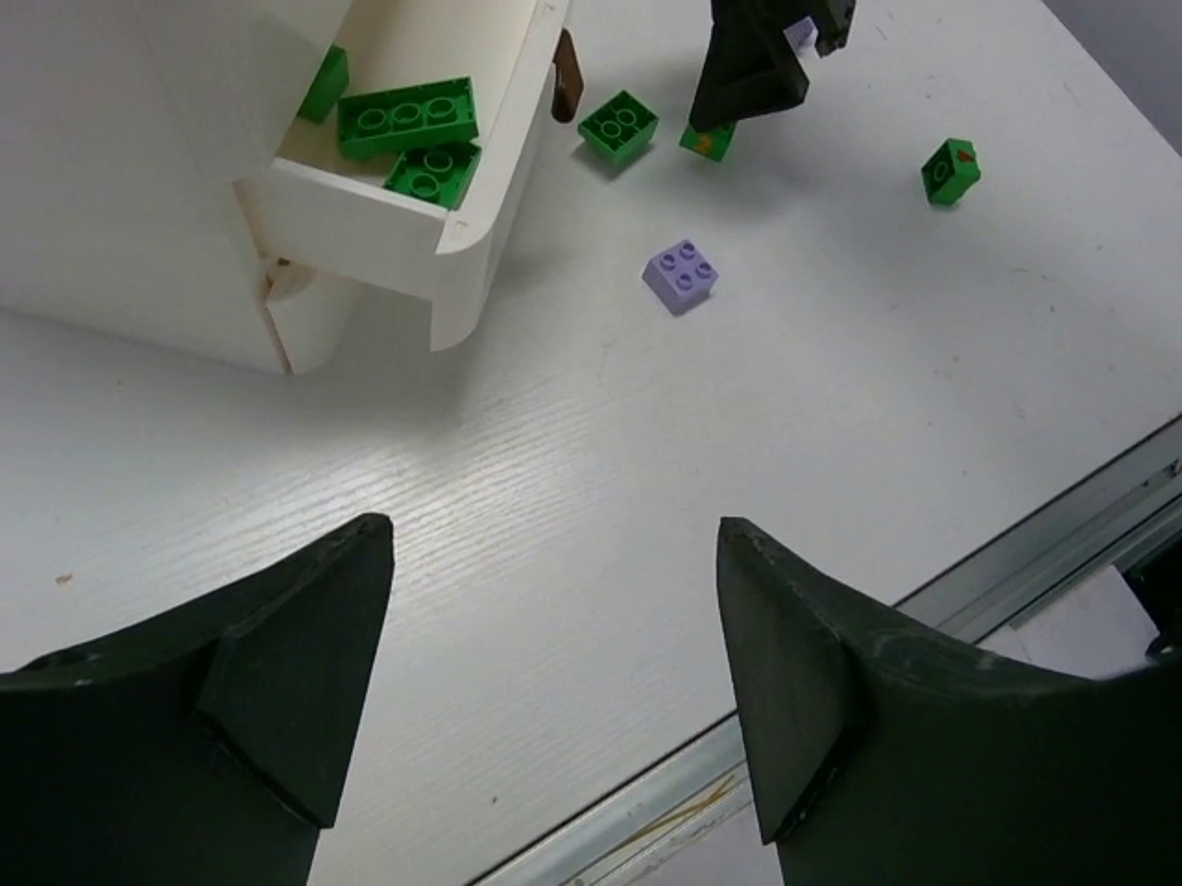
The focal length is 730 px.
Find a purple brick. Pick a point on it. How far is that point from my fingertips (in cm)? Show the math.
Where the fingertips would meet: at (550, 531), depth ≈ 14.9 cm
Purple brick: at (682, 275), depth ≈ 43.5 cm
Forward = object depth - fingertip depth = 43.5 - 14.9 = 28.6 cm
Right of the fingertips ≈ 6.9 cm
Down from the fingertips ≈ -12.1 cm
Straight-line distance = sqrt(forward^2 + right^2 + down^2) = sqrt(28.6^2 + 6.9^2 + (-12.1)^2) = 31.8 cm
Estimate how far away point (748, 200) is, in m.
0.492
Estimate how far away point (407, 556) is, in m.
0.368
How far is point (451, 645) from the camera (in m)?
0.357
